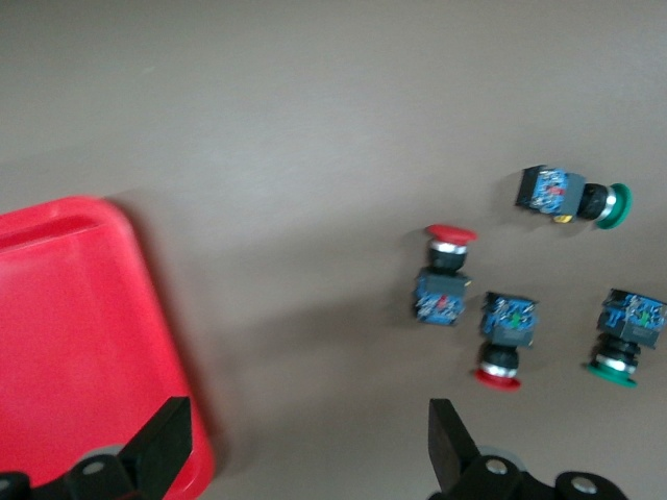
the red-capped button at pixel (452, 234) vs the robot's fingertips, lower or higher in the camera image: higher
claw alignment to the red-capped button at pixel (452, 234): right 3.9 inches; up 2.5 inches
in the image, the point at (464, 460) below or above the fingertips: below
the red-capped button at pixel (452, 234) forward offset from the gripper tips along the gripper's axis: 6.1 inches
